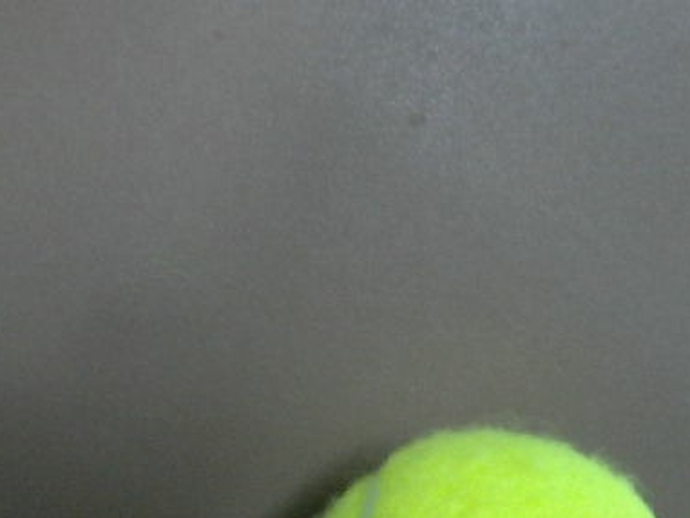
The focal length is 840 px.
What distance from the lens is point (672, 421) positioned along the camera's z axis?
179mm

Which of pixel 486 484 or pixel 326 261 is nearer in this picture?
pixel 486 484

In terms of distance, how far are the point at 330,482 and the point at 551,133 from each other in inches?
3.35

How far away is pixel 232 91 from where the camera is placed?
0.165 m

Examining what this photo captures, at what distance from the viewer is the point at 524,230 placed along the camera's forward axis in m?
0.173

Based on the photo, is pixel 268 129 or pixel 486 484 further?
pixel 268 129

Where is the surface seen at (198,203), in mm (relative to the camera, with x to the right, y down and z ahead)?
(-28, -11, 166)

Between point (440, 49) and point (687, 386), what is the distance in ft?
0.296

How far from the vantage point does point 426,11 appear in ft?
0.553

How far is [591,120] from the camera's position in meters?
0.174

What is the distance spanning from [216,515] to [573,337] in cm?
8.1

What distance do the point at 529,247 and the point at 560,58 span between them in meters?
0.040

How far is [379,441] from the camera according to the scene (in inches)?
6.77

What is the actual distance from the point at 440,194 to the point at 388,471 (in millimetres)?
58

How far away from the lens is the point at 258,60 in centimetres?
16.5

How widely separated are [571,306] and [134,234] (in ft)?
0.295

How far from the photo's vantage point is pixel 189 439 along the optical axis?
16.8cm

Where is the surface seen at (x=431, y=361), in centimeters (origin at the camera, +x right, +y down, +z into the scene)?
(1.8, 2.1, 17.2)

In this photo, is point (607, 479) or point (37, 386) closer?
point (607, 479)

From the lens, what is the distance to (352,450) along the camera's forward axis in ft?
0.563

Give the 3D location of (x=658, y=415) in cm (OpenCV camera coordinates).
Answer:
(6.8, 3.4, 17.8)
